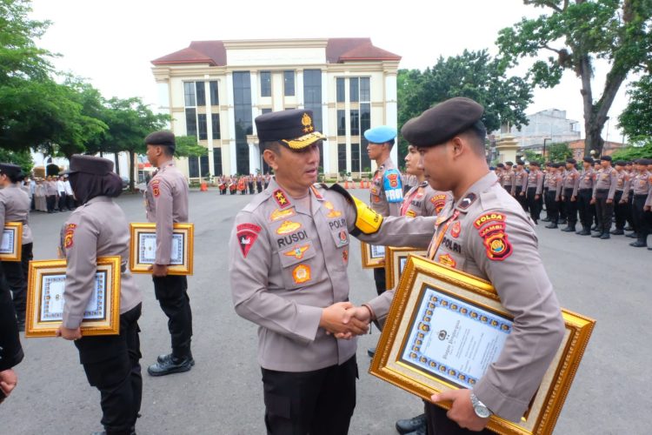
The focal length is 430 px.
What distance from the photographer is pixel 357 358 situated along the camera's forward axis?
4.08 metres

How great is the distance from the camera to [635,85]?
71.5 ft

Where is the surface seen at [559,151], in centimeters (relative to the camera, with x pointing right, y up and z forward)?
(1913, 538, 3550)

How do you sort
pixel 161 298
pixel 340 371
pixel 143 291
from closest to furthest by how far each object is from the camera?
pixel 340 371
pixel 161 298
pixel 143 291

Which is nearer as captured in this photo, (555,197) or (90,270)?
(90,270)

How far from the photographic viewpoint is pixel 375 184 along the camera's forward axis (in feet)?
14.1

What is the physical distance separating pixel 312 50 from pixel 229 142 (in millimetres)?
13577

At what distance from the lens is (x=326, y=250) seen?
204cm

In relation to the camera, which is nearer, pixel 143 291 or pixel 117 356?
pixel 117 356

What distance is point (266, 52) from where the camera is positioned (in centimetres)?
4738

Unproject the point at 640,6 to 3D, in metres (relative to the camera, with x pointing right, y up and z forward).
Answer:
(12.37, 8.30, 17.05)

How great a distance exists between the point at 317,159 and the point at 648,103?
1042 inches

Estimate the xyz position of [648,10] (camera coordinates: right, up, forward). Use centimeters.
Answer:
(1236, 790, 1658)

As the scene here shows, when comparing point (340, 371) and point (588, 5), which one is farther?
point (588, 5)

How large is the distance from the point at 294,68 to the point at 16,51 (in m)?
35.5

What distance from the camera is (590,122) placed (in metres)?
21.6

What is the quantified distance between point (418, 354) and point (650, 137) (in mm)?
27135

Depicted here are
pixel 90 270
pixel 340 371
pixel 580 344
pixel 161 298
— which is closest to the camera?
pixel 580 344

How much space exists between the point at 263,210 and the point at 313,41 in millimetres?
48624

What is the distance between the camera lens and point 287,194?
2.08 metres

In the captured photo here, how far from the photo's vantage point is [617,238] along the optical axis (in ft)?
36.3

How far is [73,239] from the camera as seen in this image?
261 cm

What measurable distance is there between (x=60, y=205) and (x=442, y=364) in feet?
77.4
